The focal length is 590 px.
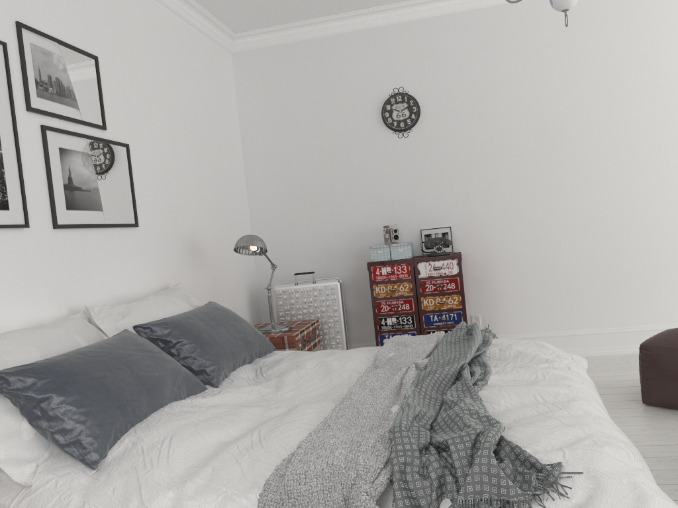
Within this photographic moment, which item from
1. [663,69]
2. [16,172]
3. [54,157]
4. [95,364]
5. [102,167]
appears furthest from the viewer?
[663,69]

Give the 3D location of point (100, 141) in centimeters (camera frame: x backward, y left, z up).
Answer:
(-316, 129, 61)

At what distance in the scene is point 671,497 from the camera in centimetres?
235

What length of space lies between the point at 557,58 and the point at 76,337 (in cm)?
408

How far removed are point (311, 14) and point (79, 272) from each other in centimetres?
306

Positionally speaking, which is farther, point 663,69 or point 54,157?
point 663,69

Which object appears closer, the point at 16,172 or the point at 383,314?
the point at 16,172

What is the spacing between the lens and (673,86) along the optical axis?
451 cm

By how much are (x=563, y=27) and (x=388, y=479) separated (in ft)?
13.9

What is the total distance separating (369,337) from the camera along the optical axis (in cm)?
511

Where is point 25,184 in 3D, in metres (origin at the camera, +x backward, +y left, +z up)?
(-2.61, 1.39, 0.31)

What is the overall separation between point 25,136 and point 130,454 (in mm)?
1572

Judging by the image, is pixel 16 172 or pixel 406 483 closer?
pixel 406 483

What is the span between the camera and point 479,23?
478cm

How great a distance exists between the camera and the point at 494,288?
487cm

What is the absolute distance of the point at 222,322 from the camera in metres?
3.13

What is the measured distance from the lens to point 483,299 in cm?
490

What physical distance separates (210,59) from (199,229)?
149 centimetres

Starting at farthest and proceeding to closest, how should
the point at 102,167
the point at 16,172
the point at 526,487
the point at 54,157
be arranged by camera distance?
the point at 102,167
the point at 54,157
the point at 16,172
the point at 526,487

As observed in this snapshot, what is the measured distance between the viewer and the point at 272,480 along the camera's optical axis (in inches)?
63.4

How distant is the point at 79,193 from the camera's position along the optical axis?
296 cm

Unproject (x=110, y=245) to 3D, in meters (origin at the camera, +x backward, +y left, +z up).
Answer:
(-3.19, 1.24, 0.05)

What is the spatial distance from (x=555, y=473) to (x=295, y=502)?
2.21ft
